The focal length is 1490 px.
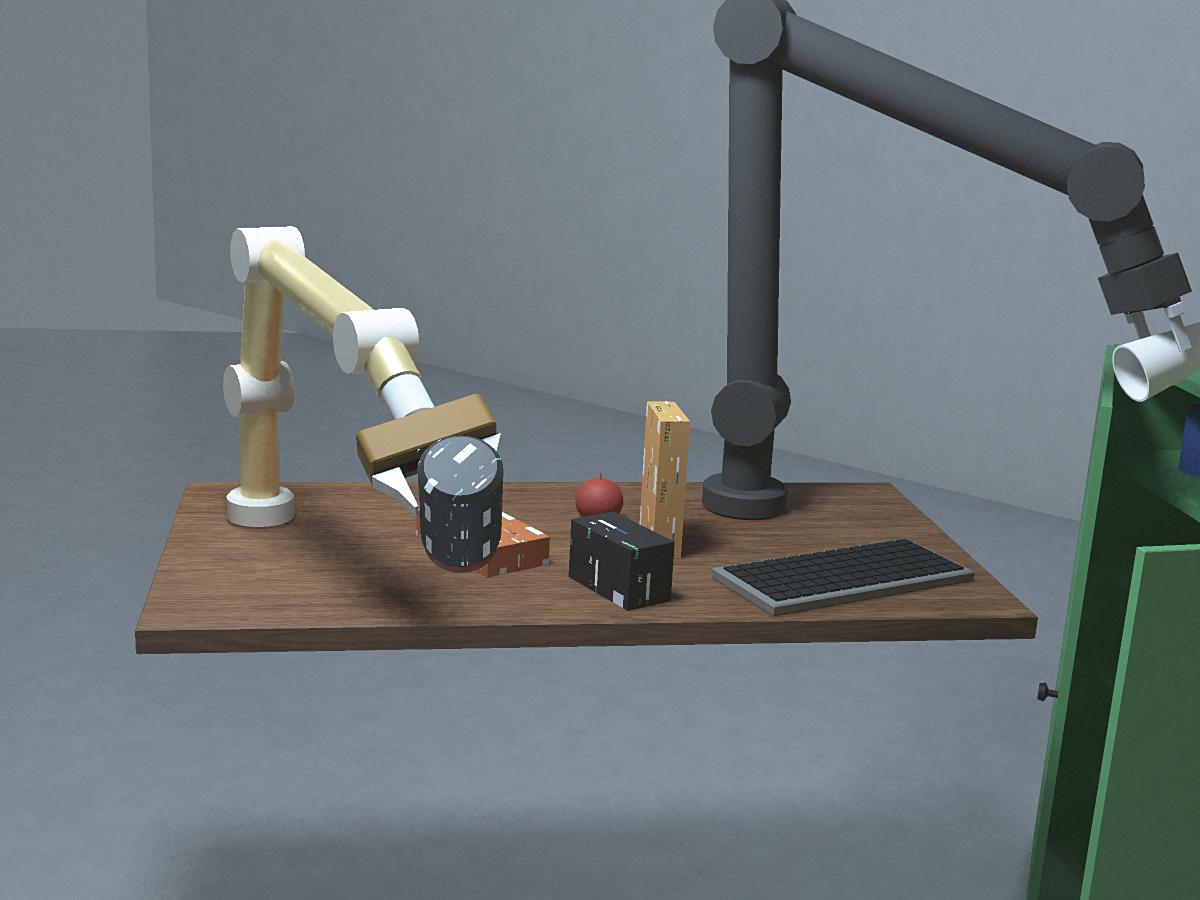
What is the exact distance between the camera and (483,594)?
172.4 cm

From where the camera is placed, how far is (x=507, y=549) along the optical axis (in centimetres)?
178.2

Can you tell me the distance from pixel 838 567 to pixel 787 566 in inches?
2.48

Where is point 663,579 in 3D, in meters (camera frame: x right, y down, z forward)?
(0.073, 0.149, 1.716)

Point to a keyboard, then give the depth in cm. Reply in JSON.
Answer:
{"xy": [840, 576], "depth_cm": 179.0}

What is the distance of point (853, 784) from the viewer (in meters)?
2.79

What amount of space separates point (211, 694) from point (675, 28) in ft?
9.30

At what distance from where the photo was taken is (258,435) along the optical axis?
187.6cm

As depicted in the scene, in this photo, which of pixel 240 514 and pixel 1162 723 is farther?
pixel 240 514

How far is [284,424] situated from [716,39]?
10.855 ft

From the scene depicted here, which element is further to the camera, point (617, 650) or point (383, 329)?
point (617, 650)

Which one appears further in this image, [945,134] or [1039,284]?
[1039,284]

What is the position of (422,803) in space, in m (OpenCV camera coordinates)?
(-0.314, 0.626, 2.647)

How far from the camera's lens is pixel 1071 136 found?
181.9 centimetres

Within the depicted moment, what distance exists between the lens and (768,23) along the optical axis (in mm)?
1856

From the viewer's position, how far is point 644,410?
17.268 ft

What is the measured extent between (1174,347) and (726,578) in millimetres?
614

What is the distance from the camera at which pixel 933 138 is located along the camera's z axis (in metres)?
4.42

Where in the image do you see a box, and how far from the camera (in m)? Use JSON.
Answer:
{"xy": [621, 560], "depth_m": 1.694}
